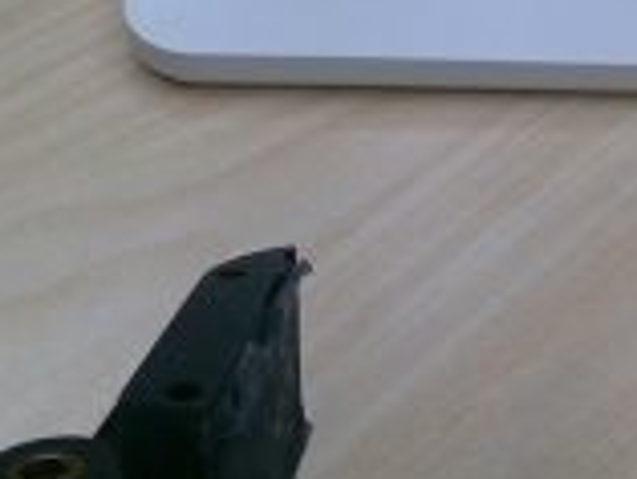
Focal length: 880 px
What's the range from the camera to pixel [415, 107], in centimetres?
20.3 centimetres
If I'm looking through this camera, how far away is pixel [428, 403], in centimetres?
15.6 centimetres
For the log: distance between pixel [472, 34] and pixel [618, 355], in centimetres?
8.0 centimetres
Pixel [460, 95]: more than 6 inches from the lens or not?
yes
